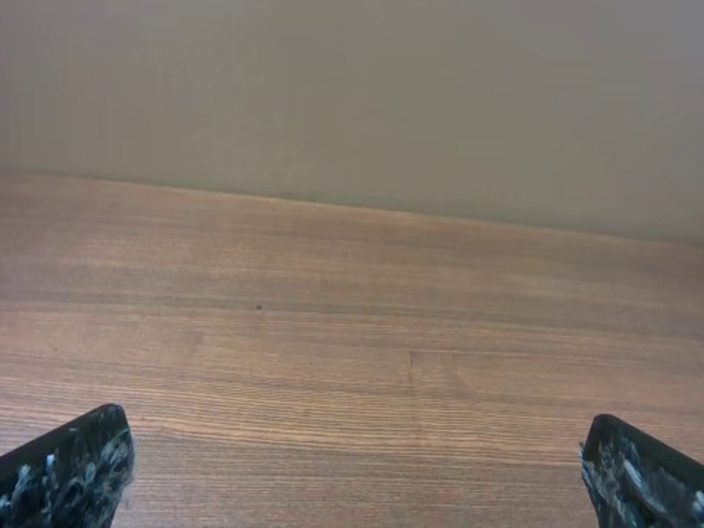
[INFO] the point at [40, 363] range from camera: 33.1 centimeters.
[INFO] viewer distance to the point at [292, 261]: 48.8 centimeters.
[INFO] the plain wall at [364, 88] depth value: 56.5 centimeters.
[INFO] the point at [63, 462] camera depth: 7.6 centimeters.
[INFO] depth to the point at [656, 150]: 60.3 centimeters.
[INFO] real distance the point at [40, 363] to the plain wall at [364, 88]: 42.9 centimeters.
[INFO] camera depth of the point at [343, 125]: 58.7 centimeters.
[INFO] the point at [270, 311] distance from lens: 41.2 centimeters.
